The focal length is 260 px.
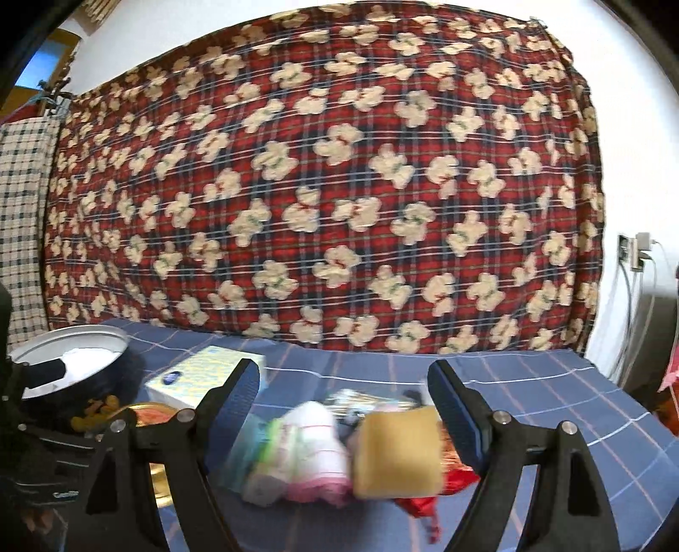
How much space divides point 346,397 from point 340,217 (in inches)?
10.95

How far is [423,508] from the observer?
13.7 centimetres

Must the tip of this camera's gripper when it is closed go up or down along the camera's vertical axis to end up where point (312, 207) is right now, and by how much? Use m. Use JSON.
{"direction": "up", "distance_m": 0.177}

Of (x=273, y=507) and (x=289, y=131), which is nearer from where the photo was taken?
(x=273, y=507)

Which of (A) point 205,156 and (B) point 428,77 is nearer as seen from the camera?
(B) point 428,77

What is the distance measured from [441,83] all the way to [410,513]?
60.2cm

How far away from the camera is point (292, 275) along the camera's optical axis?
44.6cm

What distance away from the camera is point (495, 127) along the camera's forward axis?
1.211 ft

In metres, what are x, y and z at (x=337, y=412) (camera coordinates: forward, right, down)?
(0.270, -0.006, 0.133)

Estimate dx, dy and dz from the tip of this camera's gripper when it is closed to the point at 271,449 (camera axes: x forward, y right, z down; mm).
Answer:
(38, -55, 82)

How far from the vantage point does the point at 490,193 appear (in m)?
0.401

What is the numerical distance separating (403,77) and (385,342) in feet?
1.638

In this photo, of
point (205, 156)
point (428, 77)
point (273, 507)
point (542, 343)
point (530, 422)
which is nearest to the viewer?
point (273, 507)

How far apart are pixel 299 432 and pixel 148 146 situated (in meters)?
0.640

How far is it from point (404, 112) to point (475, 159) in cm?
15.6

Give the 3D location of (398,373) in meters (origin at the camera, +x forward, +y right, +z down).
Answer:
(0.399, 0.090, 0.129)

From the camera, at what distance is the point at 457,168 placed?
0.391m

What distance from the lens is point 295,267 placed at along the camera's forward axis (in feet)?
1.448

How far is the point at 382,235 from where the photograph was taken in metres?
0.425

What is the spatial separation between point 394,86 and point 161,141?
0.494 m

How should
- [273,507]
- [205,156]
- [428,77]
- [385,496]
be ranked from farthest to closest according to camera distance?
[205,156] → [428,77] → [273,507] → [385,496]

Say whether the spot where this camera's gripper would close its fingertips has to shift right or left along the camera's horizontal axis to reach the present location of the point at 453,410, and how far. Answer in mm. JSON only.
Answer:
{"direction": "right", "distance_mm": 40}

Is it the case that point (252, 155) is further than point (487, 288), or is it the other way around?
point (487, 288)

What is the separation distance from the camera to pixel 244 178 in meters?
0.400

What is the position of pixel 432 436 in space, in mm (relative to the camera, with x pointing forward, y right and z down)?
(147, 59, 95)

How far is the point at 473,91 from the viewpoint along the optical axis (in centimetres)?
35.0

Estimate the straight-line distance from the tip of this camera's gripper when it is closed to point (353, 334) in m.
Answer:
0.351
